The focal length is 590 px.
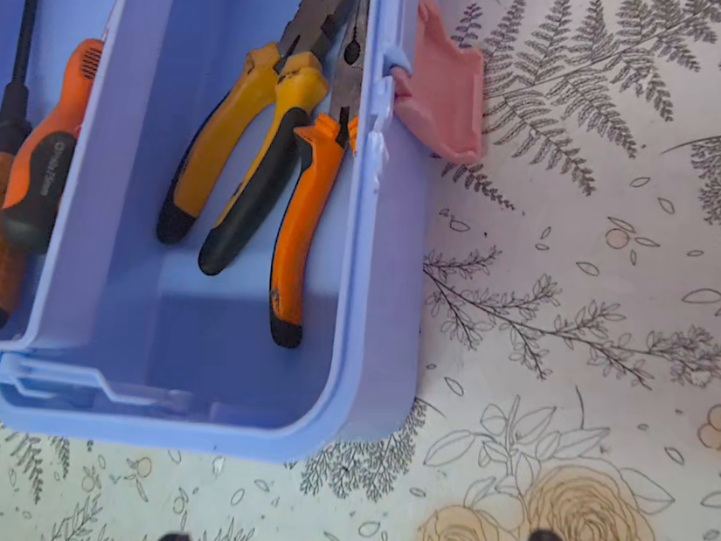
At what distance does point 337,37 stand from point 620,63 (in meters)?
0.134

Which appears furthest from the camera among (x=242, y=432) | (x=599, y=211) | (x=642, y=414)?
(x=599, y=211)

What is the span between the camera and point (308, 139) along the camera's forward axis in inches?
9.87

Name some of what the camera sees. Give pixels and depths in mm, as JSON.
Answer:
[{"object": "screwdriver", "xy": [42, 169], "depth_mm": 204}, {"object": "latch", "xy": [440, 86], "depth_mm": 232}, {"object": "tool kit", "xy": [208, 432], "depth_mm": 174}]

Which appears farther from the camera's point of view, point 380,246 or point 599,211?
point 599,211

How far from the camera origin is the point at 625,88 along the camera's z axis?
224mm

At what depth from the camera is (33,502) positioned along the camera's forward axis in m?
0.294

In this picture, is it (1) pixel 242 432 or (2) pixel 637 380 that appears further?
(2) pixel 637 380

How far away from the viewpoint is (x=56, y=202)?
8.03 inches

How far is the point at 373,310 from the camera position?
18.0 centimetres

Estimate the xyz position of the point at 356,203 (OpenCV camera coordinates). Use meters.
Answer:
(-0.001, -0.019, 0.173)

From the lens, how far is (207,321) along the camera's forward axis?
0.900 feet

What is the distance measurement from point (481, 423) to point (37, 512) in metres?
0.222

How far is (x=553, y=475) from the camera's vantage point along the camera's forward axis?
19.9cm

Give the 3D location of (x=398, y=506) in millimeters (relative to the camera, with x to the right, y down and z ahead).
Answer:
(14, 79, 218)

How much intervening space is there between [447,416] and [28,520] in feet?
0.711

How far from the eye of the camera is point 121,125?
211mm
